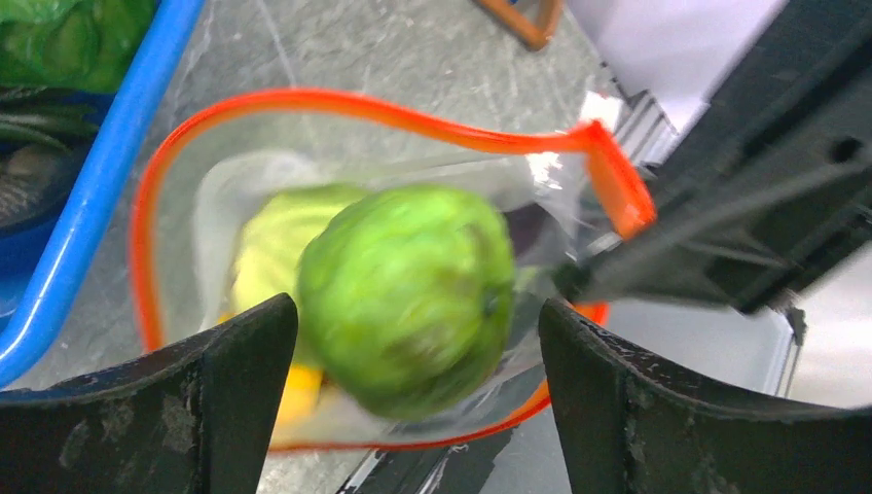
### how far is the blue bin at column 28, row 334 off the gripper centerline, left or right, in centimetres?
17.5 centimetres left

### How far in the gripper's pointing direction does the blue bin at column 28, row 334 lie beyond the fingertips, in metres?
Approx. 0.012 metres

